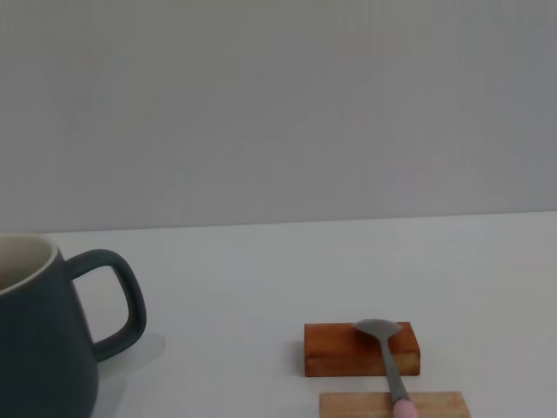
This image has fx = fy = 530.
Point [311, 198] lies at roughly 48.8 cm from the camera.
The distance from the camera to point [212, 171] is 47.8 cm.
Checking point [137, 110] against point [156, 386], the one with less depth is point [156, 386].
